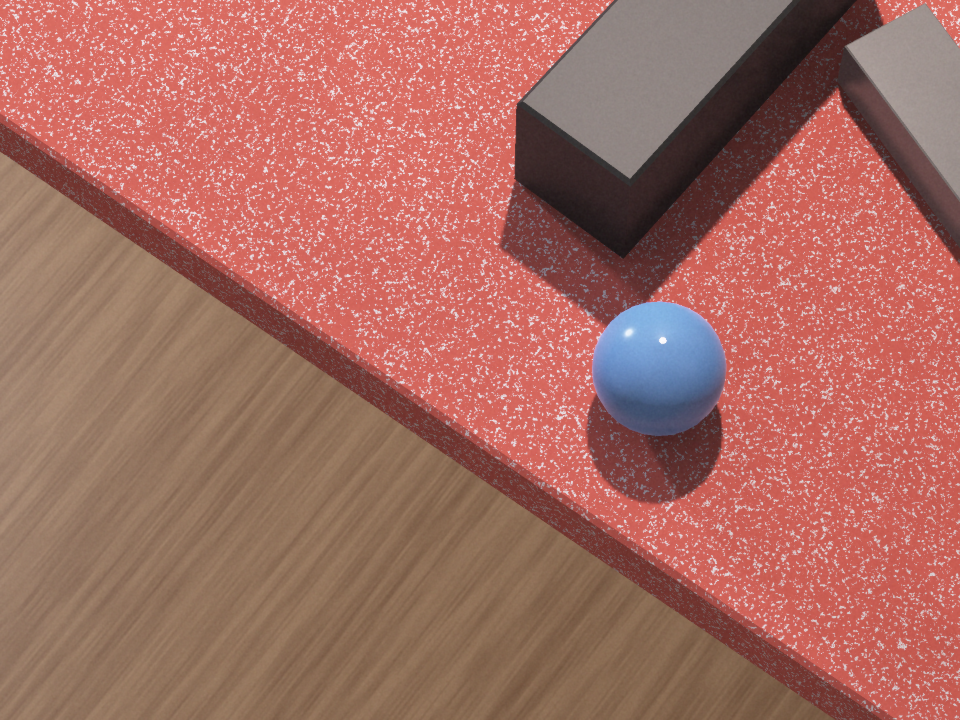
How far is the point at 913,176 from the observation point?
1086 mm

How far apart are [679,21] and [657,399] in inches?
4.98

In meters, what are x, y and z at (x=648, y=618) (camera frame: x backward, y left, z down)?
(-2.008, -0.104, 0.159)

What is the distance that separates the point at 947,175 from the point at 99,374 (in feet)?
3.565

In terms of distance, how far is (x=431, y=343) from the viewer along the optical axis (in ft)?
3.497

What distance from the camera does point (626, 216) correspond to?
105.0 centimetres

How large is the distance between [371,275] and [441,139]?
5.6cm

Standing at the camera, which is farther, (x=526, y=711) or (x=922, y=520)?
(x=526, y=711)

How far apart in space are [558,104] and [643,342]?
83 mm

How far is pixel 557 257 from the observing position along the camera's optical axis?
1.079 m

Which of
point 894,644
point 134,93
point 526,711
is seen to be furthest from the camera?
point 526,711

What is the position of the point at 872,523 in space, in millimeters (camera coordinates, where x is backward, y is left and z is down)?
(-1040, -125, 52)

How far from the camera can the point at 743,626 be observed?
1029 mm

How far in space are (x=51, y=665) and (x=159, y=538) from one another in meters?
0.104

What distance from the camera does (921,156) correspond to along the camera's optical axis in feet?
3.515

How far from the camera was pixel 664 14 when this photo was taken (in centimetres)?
105.4

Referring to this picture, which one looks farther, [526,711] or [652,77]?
[526,711]

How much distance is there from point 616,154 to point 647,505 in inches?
4.43

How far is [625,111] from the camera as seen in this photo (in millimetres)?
1040

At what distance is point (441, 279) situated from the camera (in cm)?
107.6

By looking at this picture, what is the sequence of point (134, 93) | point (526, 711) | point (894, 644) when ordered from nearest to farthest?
point (894, 644) → point (134, 93) → point (526, 711)

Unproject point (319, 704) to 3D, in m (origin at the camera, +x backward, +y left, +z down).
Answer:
(-1.984, 0.098, 0.210)
